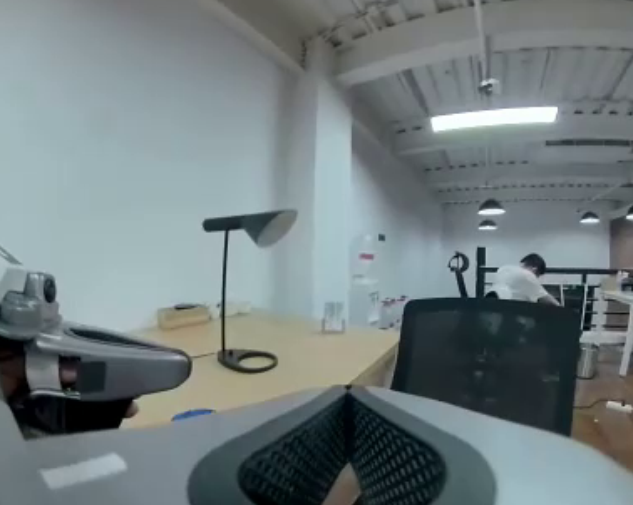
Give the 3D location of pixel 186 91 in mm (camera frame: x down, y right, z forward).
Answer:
(-913, -757, 1262)

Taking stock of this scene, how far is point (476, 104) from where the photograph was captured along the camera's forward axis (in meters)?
2.545

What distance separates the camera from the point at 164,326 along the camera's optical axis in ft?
3.616

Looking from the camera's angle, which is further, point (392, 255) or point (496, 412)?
point (392, 255)

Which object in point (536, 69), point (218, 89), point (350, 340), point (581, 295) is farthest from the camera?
point (581, 295)

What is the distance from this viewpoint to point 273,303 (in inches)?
71.79

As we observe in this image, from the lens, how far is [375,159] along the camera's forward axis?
327.0 centimetres

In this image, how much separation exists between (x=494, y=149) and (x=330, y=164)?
342.7cm

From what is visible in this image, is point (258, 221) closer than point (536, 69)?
Yes

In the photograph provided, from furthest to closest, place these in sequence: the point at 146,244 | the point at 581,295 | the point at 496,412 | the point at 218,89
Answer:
the point at 581,295, the point at 218,89, the point at 146,244, the point at 496,412

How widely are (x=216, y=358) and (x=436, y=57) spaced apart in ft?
7.787

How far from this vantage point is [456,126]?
2133 mm

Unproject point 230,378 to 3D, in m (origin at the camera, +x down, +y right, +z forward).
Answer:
(0.354, -0.251, 0.665)

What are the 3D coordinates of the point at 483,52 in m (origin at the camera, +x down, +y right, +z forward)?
(-1.512, 1.172, 1.353)

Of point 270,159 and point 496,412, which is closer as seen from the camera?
point 496,412

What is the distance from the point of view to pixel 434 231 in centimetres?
503.0

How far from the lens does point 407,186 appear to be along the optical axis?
424.8 centimetres

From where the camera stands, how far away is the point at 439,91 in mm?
2450

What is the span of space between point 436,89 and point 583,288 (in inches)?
121.06

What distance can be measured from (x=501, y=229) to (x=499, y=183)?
94.3cm

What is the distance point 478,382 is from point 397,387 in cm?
22.0

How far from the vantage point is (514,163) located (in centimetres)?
377.7

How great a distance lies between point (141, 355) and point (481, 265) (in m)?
4.028
